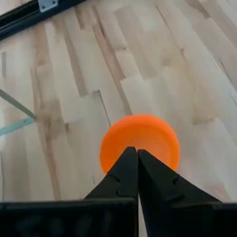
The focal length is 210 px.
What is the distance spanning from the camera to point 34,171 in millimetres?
395

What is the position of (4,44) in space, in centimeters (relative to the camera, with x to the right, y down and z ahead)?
(-30.9, -19.9, 57.7)

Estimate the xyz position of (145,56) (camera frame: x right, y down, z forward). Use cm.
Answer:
(5.5, -12.6, 43.9)

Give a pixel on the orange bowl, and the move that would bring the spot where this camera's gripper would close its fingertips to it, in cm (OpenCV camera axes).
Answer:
(139, 141), offset (2.5, 1.8, 25.4)

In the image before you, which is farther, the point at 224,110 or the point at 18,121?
the point at 18,121

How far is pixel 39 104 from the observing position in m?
0.459

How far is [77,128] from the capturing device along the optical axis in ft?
1.344

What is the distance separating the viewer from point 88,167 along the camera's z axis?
1.221ft

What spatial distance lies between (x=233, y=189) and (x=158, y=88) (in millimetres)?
207

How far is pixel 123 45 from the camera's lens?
0.466m

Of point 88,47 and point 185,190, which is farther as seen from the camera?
point 88,47

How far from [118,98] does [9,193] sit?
26.9 cm

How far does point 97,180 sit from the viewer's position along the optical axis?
358 millimetres

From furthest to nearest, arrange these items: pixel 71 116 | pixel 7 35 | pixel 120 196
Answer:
pixel 7 35
pixel 71 116
pixel 120 196

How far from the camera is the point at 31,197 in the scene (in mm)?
375

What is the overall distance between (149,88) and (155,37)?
127mm

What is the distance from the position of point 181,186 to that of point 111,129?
0.899 ft

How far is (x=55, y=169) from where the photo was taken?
1.265 ft
